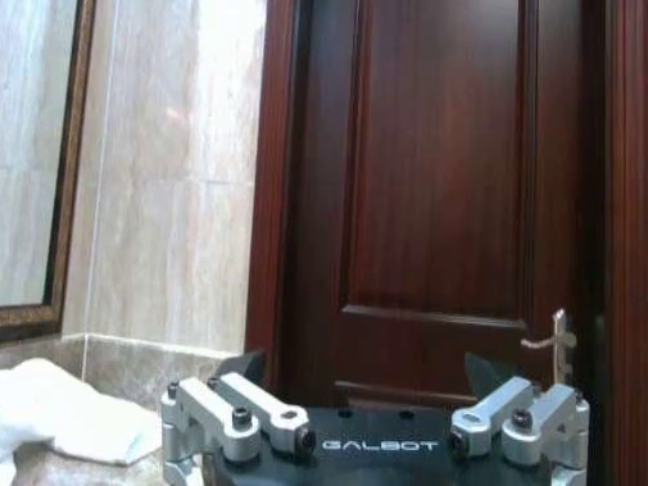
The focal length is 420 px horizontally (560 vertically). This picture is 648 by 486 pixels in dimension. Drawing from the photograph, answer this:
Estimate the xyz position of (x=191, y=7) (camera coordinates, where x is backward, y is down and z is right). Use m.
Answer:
(-1.034, -0.438, -0.325)

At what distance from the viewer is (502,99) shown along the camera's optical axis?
3.241ft

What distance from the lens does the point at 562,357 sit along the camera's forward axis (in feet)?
3.029

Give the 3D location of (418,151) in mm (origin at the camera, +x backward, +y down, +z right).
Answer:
(-1014, -169, 235)

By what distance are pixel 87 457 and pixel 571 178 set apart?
1.082 meters

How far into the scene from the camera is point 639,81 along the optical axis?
0.832 meters

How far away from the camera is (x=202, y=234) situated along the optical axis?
98.7cm

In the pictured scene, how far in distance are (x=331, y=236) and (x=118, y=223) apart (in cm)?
50.9

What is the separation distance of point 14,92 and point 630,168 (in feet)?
4.716

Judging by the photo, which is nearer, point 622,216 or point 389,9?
point 622,216

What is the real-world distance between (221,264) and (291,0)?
1.592 feet

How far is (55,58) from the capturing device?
1.069 meters

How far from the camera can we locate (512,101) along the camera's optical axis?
3.224 feet

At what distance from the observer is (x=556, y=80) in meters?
0.967

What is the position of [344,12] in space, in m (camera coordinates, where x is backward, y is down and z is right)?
(-1.064, -0.448, 0.054)

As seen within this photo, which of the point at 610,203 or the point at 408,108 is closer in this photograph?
the point at 610,203

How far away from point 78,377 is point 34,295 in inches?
7.54

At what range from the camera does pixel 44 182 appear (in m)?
1.049

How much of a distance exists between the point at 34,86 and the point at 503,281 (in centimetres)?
120.7

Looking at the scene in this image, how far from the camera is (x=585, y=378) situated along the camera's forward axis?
89.0cm
